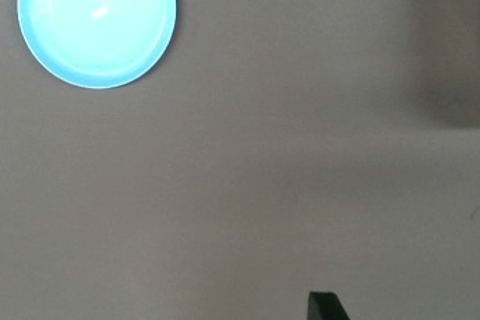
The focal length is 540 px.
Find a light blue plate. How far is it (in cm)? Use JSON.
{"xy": [98, 3], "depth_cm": 62.7}
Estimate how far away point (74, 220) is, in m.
0.689
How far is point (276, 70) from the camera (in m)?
0.645
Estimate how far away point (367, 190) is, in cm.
66.7
